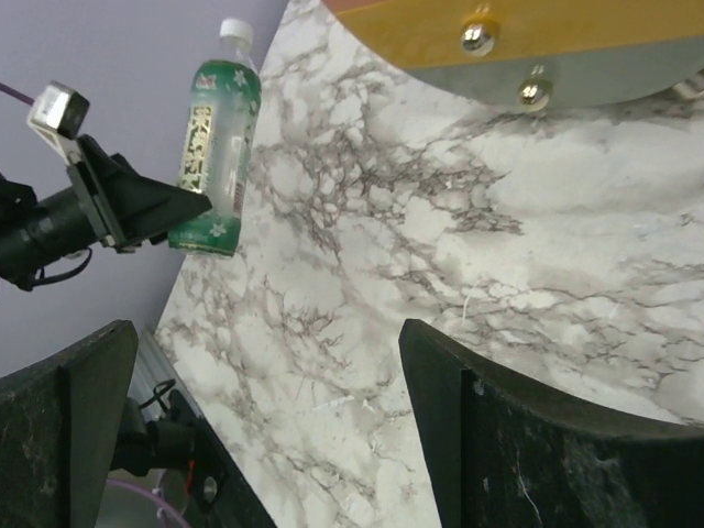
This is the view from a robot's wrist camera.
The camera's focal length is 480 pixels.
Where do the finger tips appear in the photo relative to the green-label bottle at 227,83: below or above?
In the photo, the finger tips are below the green-label bottle at 227,83.
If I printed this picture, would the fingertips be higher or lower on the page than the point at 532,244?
In the picture, the fingertips appear lower than the point at 532,244.
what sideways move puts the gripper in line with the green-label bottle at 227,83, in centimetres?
Roughly 4.2 cm to the left.
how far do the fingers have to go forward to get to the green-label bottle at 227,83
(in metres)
Approx. 0.308 m.
